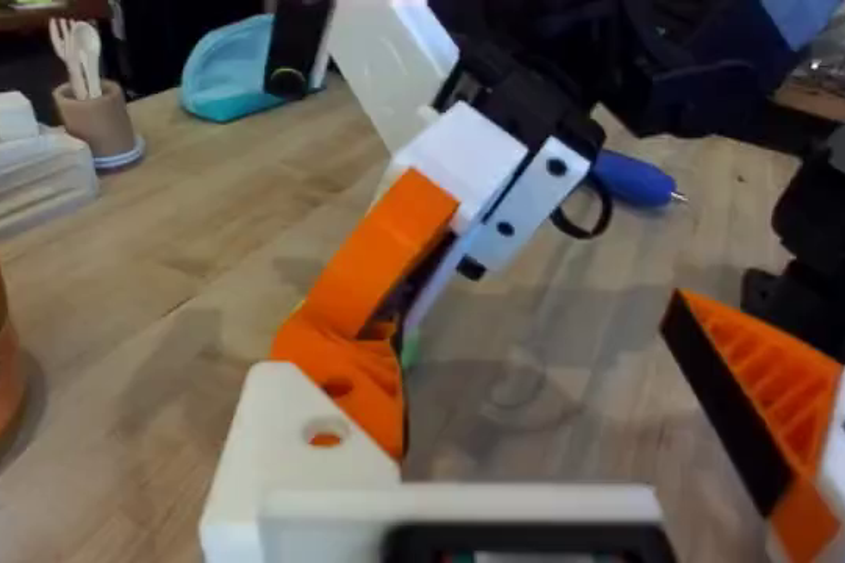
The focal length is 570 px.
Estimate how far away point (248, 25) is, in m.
0.670
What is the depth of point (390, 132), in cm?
27.5
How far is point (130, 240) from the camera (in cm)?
47.2
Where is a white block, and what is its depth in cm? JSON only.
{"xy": [11, 108], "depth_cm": 46.5}
